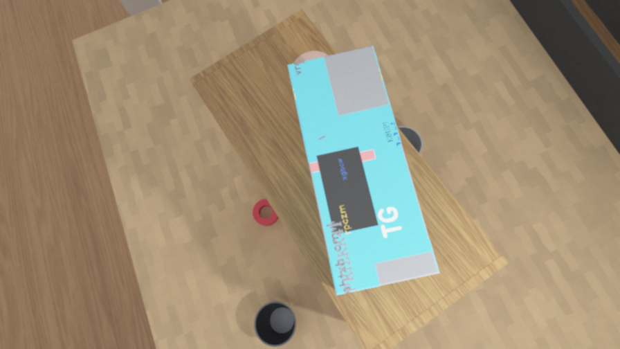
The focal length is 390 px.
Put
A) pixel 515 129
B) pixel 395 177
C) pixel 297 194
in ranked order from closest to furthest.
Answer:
pixel 395 177
pixel 297 194
pixel 515 129

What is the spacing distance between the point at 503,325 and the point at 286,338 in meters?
0.45

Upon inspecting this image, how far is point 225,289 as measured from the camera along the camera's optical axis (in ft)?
2.90

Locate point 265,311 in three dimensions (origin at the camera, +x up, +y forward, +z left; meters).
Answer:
(-0.284, 0.809, 0.092)

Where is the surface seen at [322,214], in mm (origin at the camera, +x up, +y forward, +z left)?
(-25, 249, -8)

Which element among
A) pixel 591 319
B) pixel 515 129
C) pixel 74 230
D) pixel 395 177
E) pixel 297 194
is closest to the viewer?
pixel 395 177

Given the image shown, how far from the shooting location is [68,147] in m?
1.80

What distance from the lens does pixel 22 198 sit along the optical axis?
1744mm

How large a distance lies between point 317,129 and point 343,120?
18 millimetres

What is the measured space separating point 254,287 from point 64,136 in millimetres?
1443

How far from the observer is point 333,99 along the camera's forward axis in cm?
27.1

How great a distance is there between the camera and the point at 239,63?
0.55 metres

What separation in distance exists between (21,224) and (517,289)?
1914 mm

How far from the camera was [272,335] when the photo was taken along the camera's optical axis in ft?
2.67

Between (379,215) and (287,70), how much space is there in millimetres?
343

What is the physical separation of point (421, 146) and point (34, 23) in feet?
7.05

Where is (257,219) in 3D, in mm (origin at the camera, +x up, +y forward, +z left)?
(-103, 903, 122)

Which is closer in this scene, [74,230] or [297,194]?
[297,194]

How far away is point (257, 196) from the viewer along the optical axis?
3.078 feet

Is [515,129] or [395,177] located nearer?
[395,177]

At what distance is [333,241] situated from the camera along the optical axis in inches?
9.61

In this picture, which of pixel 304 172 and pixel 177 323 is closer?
pixel 304 172

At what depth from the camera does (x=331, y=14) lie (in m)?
1.06
